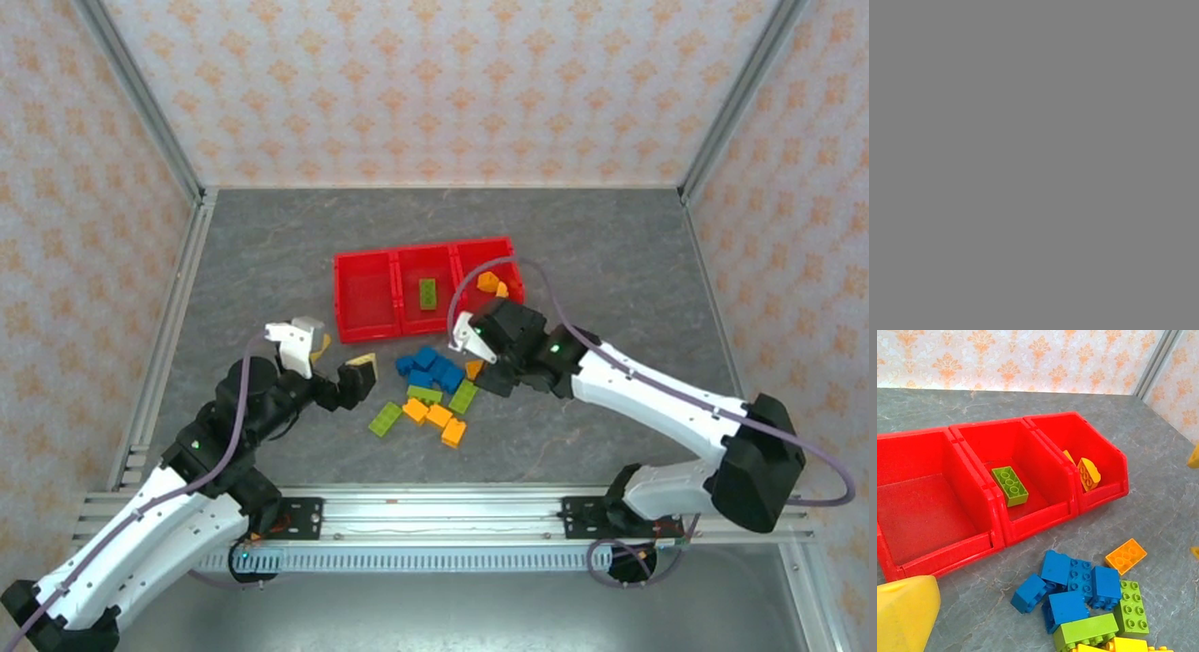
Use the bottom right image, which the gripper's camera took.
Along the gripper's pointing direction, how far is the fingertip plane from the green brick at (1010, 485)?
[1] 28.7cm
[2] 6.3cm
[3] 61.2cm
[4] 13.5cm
[1] 28.7cm
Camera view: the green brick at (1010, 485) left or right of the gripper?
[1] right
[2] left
[2] left
